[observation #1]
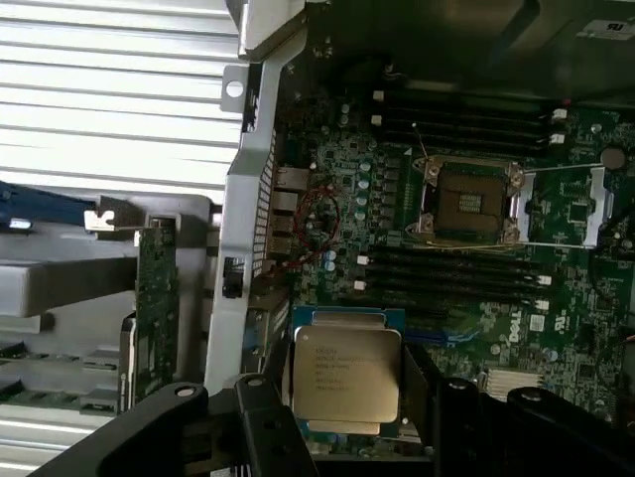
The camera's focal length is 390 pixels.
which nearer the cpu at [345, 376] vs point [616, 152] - the cpu at [345, 376]
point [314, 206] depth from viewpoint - 13 inches
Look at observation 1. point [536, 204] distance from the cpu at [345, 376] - 11 inches
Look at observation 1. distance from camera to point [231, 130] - 14 inches
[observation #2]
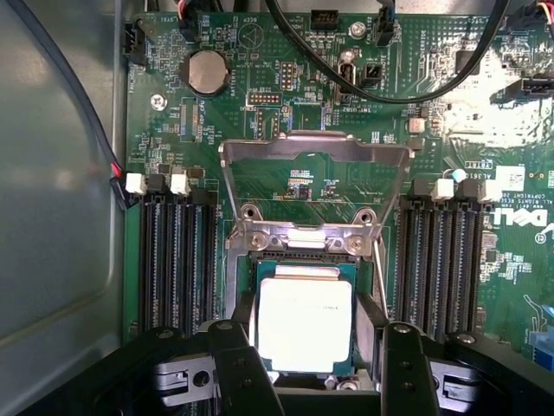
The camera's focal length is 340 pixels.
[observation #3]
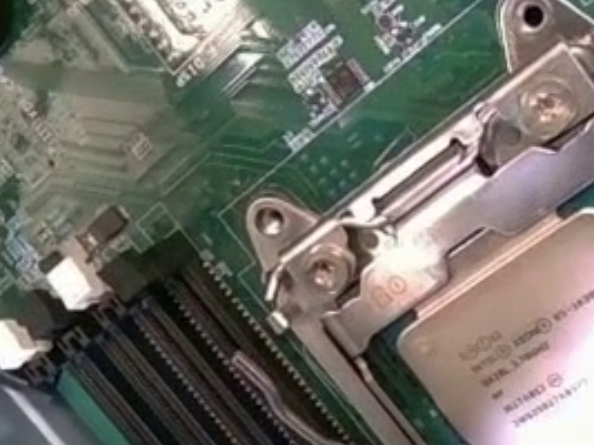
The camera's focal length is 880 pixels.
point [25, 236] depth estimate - 7 inches
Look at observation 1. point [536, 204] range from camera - 13 inches
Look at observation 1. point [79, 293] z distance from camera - 11 inches
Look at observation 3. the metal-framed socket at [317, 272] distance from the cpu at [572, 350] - 2 inches
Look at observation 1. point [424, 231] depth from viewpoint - 13 inches
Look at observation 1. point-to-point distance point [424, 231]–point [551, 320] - 5 inches
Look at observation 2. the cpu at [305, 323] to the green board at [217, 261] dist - 2 inches
